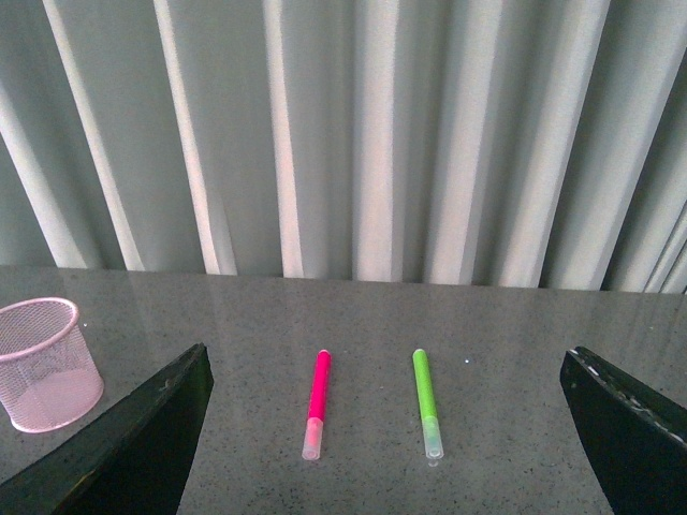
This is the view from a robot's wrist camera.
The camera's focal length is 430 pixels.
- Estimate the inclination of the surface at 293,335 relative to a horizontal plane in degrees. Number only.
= 0
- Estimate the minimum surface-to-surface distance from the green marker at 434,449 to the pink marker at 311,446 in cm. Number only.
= 9.2
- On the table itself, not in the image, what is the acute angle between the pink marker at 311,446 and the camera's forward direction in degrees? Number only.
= 3
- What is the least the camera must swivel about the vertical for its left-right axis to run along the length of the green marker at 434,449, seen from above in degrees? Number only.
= 87
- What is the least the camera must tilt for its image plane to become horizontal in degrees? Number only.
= 62
